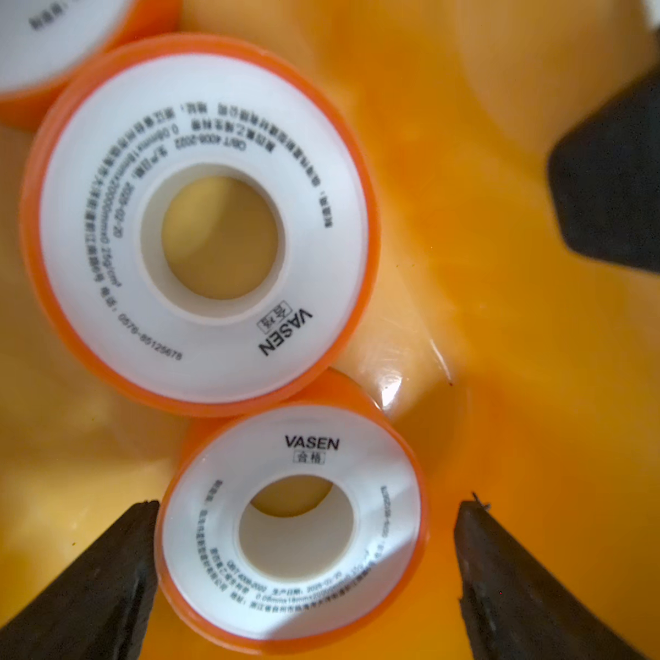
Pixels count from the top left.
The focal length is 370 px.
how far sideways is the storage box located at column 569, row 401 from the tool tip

Right by 2.4 inches

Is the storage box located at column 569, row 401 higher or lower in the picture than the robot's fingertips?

Higher

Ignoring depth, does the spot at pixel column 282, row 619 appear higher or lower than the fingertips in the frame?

Lower

